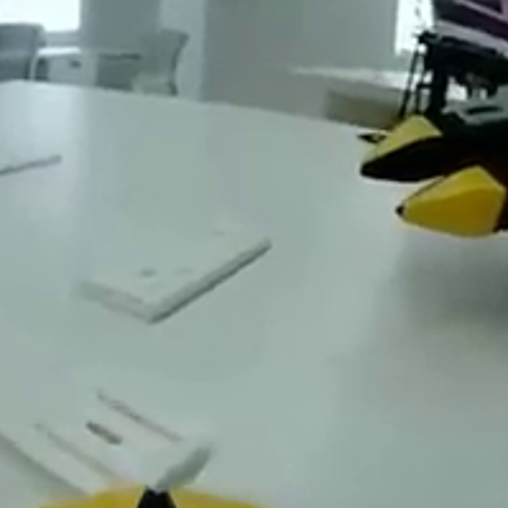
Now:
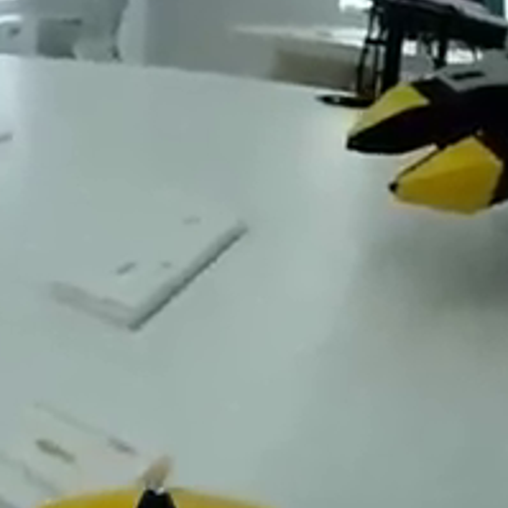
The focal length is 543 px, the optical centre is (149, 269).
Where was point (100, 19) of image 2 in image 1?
[158, 54]
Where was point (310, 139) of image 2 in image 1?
[349, 173]
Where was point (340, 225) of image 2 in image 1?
[368, 250]
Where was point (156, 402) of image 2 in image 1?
[174, 389]
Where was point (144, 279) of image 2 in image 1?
[164, 282]
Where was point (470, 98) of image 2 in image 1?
[484, 130]
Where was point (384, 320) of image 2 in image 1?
[398, 334]
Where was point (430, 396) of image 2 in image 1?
[434, 402]
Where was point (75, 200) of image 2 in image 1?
[118, 216]
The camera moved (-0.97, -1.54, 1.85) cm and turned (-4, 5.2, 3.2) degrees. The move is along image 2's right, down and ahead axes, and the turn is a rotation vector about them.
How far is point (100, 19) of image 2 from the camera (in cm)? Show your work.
Match in image 1: (158, 54)
Lens distortion: too large to triangulate
Estimated depth ≈ 284.3 cm
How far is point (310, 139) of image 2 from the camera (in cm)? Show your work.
Match in image 1: (349, 173)
Lens distortion: too large to triangulate
Estimated depth ≈ 50.6 cm
